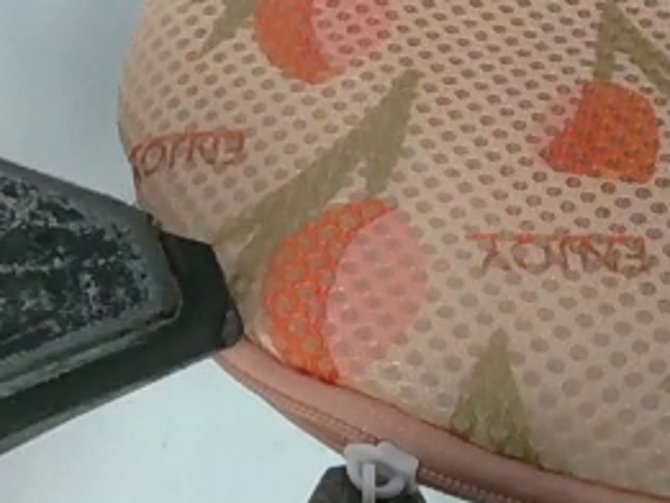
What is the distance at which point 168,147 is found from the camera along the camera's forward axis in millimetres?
167

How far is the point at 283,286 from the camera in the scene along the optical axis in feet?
0.484

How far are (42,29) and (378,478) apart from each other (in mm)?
258

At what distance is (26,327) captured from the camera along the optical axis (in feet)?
0.368

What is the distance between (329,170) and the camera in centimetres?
15.7

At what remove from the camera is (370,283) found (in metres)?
0.145

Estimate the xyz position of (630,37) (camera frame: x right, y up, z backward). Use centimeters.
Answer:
(4.8, 3.5, -16.6)

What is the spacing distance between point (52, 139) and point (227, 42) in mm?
178

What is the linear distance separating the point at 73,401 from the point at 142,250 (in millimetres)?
34

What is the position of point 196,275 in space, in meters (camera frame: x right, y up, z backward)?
(-0.019, -0.003, -0.142)

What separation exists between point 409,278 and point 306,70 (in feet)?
0.141

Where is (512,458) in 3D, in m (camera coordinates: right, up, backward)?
(0.024, -0.028, -0.133)

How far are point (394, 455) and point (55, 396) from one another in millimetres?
48

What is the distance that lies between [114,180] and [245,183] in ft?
0.566

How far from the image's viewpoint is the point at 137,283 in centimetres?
11.5

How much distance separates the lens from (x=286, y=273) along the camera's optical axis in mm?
149

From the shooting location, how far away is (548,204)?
0.488ft

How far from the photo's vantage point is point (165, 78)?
174 millimetres
